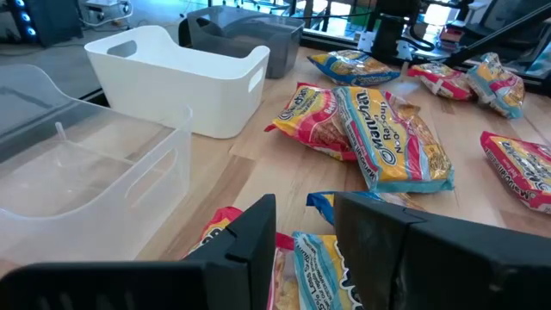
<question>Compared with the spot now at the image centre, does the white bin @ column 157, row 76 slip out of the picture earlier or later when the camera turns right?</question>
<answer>earlier</answer>
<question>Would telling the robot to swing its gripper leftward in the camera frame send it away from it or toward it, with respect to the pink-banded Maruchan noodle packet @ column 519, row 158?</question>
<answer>away from it</answer>
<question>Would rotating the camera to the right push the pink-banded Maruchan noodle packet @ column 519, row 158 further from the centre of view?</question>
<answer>no</answer>
